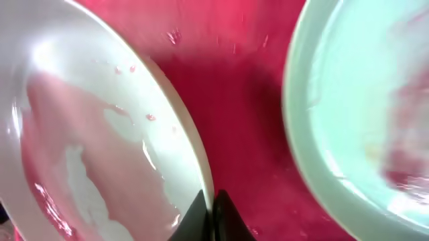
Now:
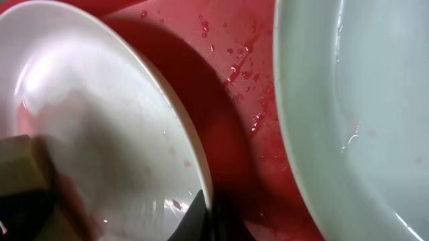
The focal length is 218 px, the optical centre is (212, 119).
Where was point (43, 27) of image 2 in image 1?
out of view
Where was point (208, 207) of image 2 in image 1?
on the gripper
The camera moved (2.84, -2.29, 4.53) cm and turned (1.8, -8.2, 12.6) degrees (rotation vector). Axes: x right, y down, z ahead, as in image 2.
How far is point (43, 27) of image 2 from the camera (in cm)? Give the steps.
Match in image 1: out of view, so can't triangulate
Depth ≈ 11.7 cm
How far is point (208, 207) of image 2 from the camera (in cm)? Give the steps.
Match in image 1: it moves with the camera, so can't triangulate
Depth ≈ 7.7 cm
